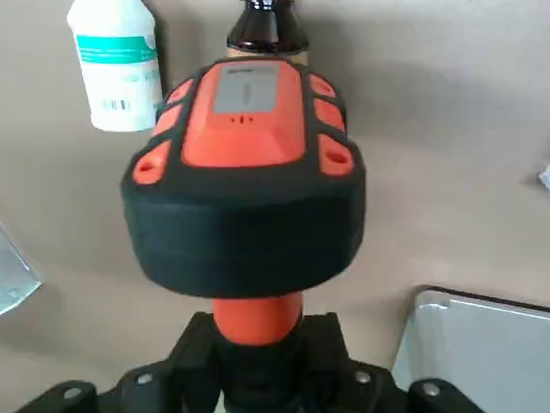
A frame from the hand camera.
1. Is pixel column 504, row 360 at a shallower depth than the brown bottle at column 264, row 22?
No.
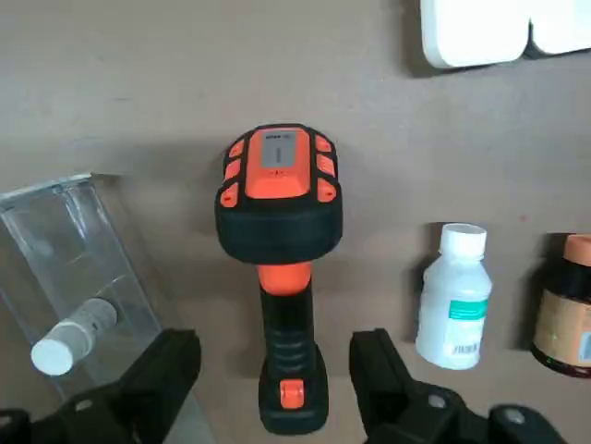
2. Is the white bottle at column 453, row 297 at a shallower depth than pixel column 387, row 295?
Yes.
